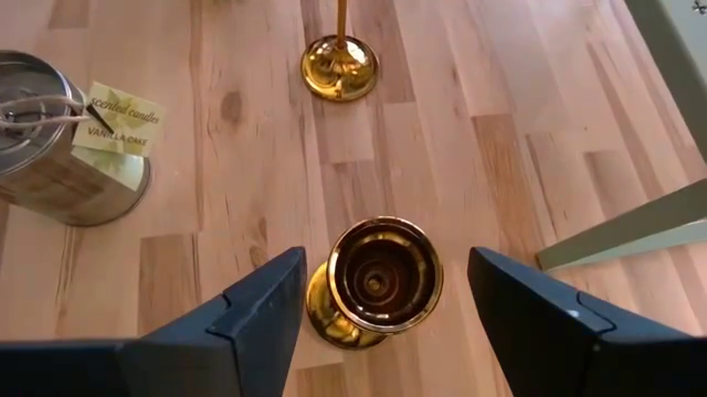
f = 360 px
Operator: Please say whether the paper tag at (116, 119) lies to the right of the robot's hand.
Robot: No
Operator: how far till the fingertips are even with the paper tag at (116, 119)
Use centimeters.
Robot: 11.0 centimeters
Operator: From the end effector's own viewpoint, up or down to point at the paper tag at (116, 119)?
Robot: Up
